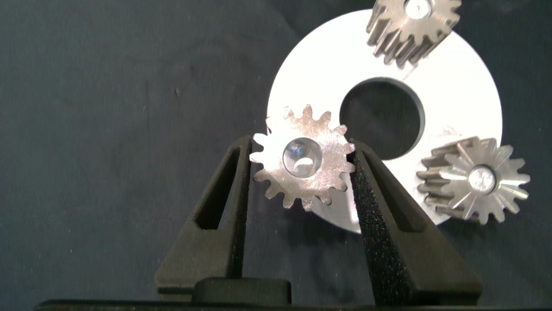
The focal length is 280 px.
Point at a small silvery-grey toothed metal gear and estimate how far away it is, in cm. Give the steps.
Pixel: (472, 177)
Edge pixels: (464, 219), (484, 140)
Size in pixels = √((484 − 464)² + (219 − 140)²) = 81 px
Physical size ≈ 4.1 cm
Distance = focal length × physical size ÷ size in pixels = 280 × 4.1 ÷ 81 = 14.2 cm
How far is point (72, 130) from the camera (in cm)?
18.7
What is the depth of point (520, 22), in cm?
17.8
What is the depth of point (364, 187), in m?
0.10
